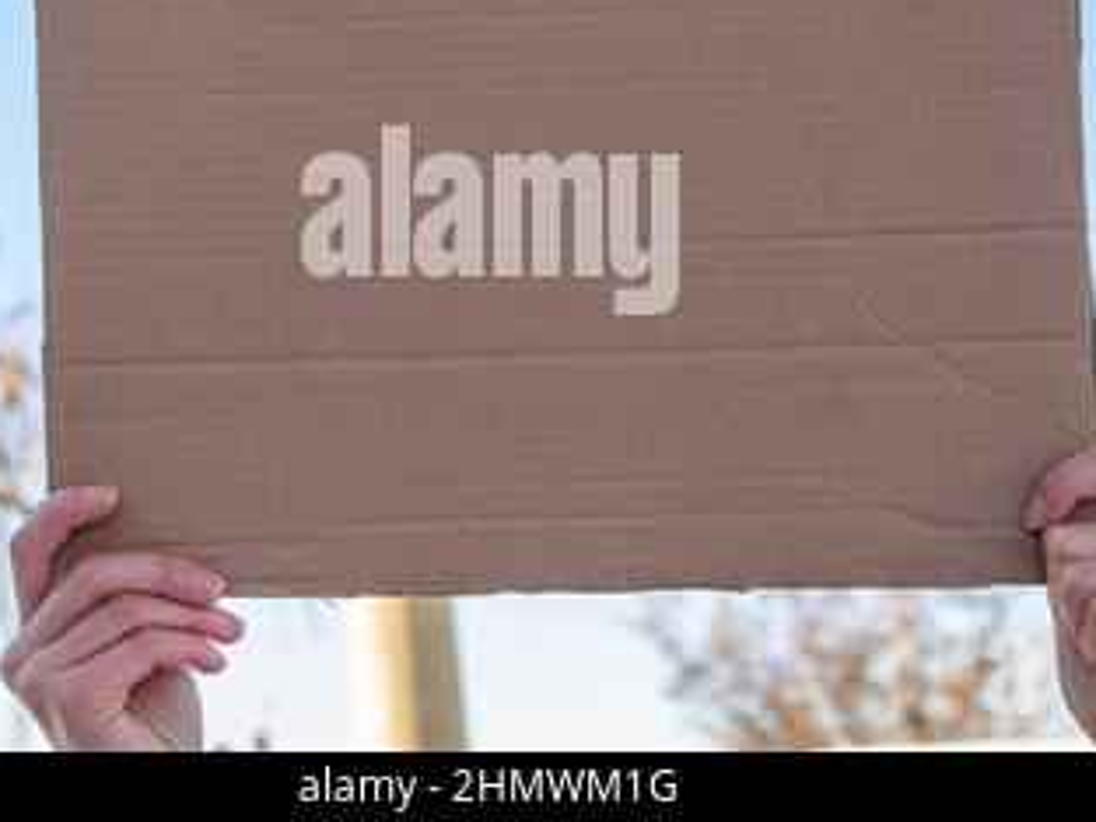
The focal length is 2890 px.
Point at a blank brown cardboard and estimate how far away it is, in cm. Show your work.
Pixel: (607, 40)
Edges: (50, 166), (1080, 176)
Span in pixels = √((1080 − 50)² + (176 − 166)²) = 1030 px
Actual span ≈ 43.0 cm
Distance from the camera = focal length × actual span ÷ span in pixels = 2890 × 43.0 ÷ 1030 = 120.7 cm
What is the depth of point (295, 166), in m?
1.212
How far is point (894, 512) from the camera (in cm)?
118.6
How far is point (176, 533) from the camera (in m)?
1.199
